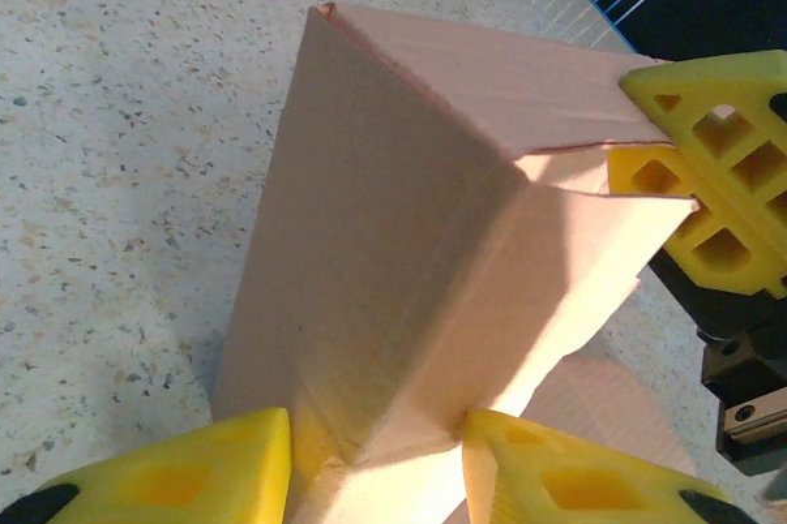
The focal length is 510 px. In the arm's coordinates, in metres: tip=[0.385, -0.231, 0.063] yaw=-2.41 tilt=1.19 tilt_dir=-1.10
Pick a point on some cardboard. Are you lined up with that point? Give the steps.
Cardboard: at (428, 266)
Spot straight below the gripper: (376, 435)
Error right in the picture ~ -0.017 m, after correcting for the viewing angle (in raw pixels, the point is right of the landing spot)
Error up in the picture ~ 0.009 m
Picture right, in the arm's axes = (cos(yaw), sin(yaw)) = (cos(-2.41), sin(-2.41)) = (-0.744, -0.668)
Picture up, in the arm's axes = (-sin(yaw), cos(yaw)) = (0.668, -0.744)
Move = error right * picture right + error up * picture up = -0.017 * (-0.744, -0.668) + 0.009 * (0.668, -0.744) = (0.019, 0.005) m
Target = tip + move = (0.385, -0.231) + (0.019, 0.005) = (0.404, -0.226) m
Length of the move = sqrt(0.019**2 + 0.005**2) = 0.01965 m
Lined up (within 0.02 m)? 0.01965 < 0.02, so yes
